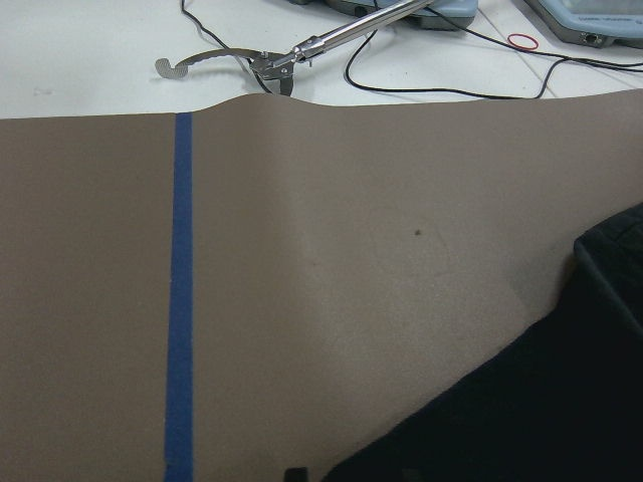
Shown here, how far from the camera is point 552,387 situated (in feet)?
0.64

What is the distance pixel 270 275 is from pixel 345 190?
0.238ft

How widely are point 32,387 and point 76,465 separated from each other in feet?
0.12

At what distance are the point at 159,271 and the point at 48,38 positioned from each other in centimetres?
48.4

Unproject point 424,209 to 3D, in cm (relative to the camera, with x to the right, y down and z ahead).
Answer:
(5.7, -1.9, 26.0)

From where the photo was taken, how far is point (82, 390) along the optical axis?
18.1 centimetres

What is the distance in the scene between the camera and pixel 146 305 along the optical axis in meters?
0.21

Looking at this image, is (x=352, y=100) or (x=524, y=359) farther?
(x=352, y=100)

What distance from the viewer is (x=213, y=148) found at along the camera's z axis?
279 millimetres

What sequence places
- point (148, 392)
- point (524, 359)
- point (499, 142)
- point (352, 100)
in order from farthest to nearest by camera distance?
point (352, 100) → point (499, 142) → point (524, 359) → point (148, 392)

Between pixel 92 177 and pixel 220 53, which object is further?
pixel 220 53

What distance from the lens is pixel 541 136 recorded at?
31.3 centimetres

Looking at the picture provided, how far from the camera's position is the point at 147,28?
0.58 metres

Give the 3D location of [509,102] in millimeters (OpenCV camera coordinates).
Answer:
(136, -102, 337)

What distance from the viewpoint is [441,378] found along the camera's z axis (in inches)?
7.71

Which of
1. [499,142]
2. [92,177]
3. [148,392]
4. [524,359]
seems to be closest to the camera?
[148,392]

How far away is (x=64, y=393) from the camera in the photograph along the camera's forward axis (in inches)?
7.07

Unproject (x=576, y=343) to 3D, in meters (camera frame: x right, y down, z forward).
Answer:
(0.114, 0.045, 0.210)

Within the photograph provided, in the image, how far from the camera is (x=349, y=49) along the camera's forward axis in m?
0.58

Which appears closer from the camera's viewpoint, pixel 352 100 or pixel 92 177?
pixel 92 177

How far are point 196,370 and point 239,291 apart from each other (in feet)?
0.13

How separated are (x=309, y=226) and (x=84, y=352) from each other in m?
0.12

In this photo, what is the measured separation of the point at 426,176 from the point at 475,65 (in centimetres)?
37.8
